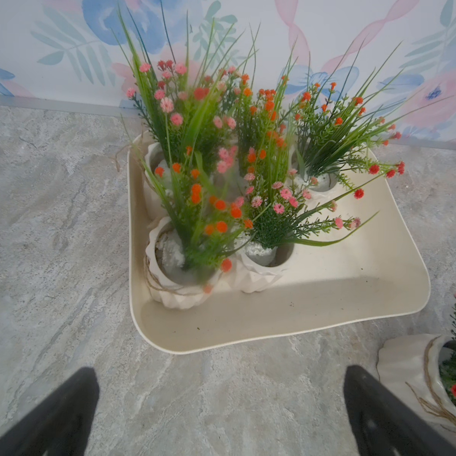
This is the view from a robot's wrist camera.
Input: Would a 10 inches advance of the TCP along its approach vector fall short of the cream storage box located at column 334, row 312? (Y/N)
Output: N
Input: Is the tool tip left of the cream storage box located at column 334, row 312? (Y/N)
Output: Y
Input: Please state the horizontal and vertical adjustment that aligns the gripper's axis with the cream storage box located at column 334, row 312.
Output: right 6.3 inches / down 6.6 inches
